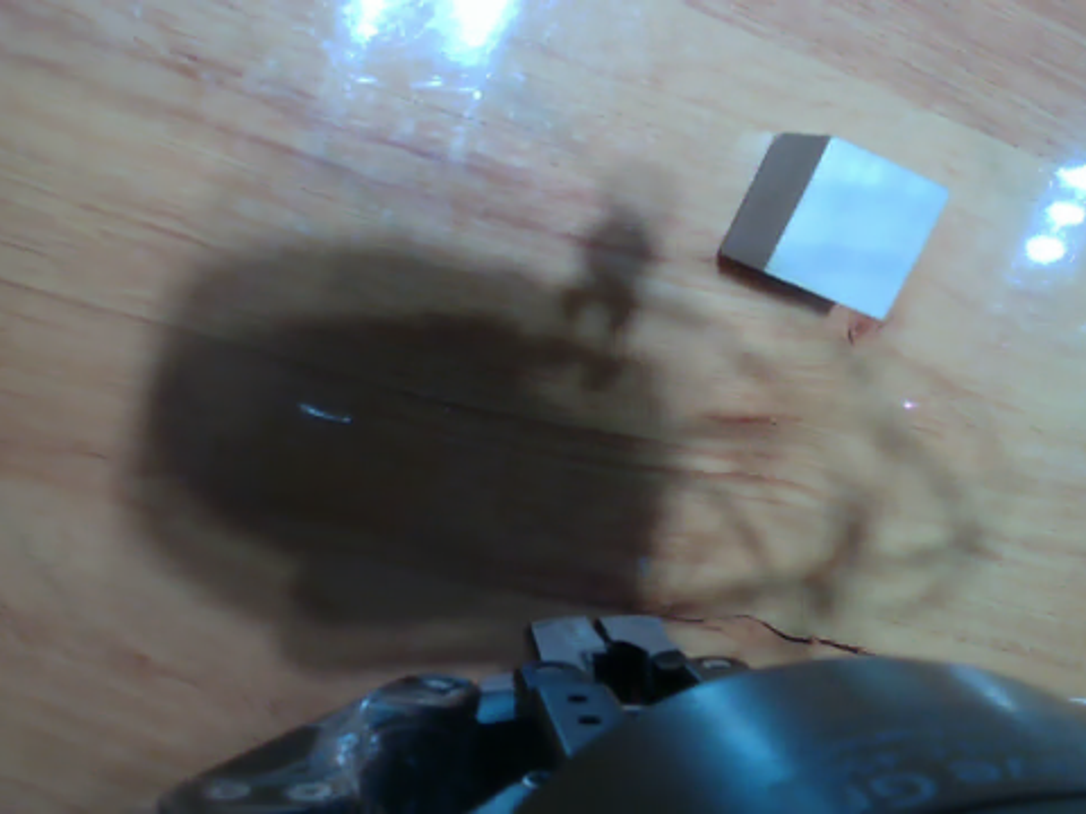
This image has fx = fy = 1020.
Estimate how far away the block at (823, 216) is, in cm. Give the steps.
True size: about 6.4 cm
Edge pixels: (753, 183), (914, 260)
Size in the image = sqrt((914 - 753)^2 + (260 - 183)^2) = 178 px
Depth = focal length * true size / size in the image = 1020 * 6.4 / 178 = 36.7 cm
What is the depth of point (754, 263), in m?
0.370
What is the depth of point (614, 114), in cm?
39.1
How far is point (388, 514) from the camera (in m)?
0.433
